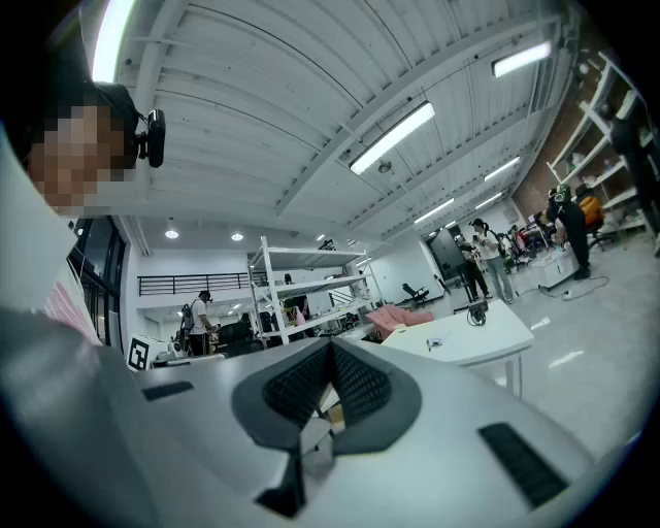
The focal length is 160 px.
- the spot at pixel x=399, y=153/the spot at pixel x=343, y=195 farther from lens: The spot at pixel x=343, y=195.
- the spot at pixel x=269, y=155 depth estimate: 5.1 ft.
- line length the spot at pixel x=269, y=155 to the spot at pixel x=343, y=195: 5.0 ft.
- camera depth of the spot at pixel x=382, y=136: 4.4 ft.
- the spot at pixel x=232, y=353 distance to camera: 4.2 ft.
